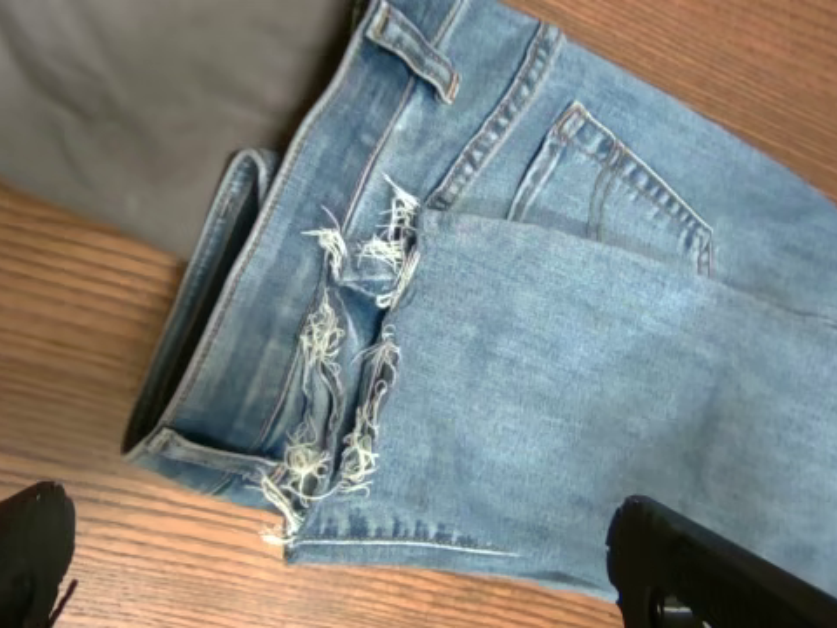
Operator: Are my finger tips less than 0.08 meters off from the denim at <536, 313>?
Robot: Nope
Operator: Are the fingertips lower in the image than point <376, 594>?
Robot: Nope
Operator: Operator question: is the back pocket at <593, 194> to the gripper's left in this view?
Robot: Nope
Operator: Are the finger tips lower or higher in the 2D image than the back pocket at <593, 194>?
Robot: Lower
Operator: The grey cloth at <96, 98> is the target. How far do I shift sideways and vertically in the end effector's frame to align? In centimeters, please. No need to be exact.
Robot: 10 centimeters left, 5 centimeters up
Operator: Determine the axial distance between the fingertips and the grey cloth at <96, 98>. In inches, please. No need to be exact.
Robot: 6 inches
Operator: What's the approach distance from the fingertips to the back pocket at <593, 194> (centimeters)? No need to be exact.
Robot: 20 centimeters
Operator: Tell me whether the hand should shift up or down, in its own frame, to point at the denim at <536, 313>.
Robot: Down
